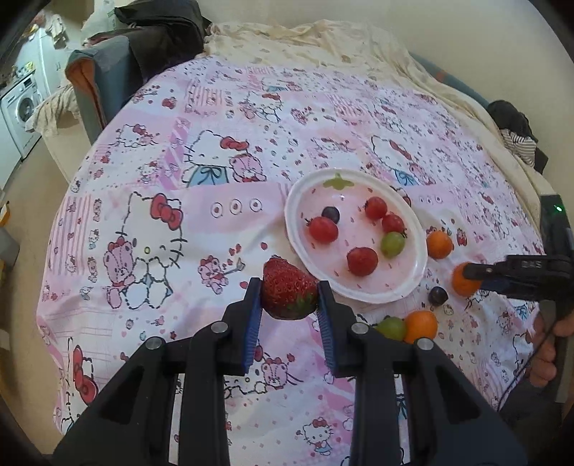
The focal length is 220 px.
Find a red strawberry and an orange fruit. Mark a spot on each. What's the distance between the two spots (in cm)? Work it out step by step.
Red strawberry: pixel (290, 295), depth: about 10.5 cm
Orange fruit: pixel (421, 324), depth: about 18.3 cm
Offset in the image plane: about 15.2 cm
Depth offset = 18.3 - 10.5 = 7.8 cm
Straight-line distance = sqrt(offset in the image plane^2 + depth offset^2) = sqrt(15.2^2 + 7.8^2) = 17.1 cm
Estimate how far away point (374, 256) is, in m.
0.232
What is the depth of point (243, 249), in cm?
23.2
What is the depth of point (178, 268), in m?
0.207
